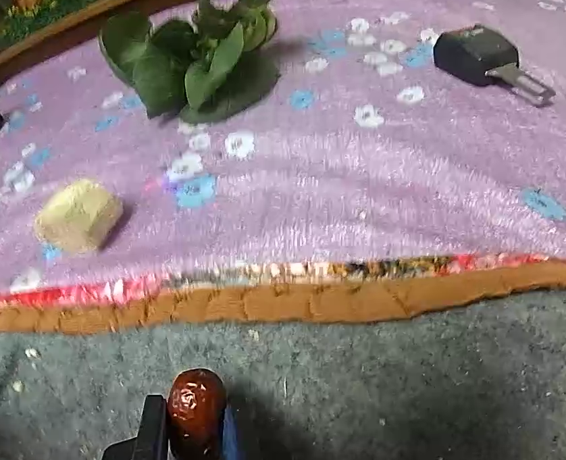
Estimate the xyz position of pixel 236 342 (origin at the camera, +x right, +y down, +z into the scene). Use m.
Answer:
(-0.016, 0.040, 0.144)

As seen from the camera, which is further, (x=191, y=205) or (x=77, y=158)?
(x=77, y=158)

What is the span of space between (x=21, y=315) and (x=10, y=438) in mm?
63

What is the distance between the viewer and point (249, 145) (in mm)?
239

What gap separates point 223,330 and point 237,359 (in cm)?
1.3

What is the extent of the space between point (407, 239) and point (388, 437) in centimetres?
7.9

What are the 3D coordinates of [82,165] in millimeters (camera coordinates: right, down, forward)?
(-145, -53, 283)

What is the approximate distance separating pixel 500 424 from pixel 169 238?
0.542ft

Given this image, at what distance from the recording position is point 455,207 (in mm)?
178

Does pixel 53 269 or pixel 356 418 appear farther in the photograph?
pixel 53 269

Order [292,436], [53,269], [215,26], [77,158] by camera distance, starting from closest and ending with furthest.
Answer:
[292,436] → [53,269] → [215,26] → [77,158]

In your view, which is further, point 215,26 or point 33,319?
point 215,26

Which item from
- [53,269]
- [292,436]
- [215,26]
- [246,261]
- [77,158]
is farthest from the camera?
[77,158]

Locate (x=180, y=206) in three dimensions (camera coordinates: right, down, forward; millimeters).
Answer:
(-53, -13, 215)

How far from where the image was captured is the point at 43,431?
0.132 m

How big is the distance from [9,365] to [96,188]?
0.334 ft

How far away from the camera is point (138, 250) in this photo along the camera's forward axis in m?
0.199

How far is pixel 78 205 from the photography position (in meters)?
0.194

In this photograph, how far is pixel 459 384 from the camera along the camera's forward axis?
12.0cm

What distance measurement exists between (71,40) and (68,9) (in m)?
0.113

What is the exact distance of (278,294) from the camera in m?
0.152

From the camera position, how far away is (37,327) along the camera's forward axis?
0.166 m

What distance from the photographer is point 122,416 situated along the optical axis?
131mm
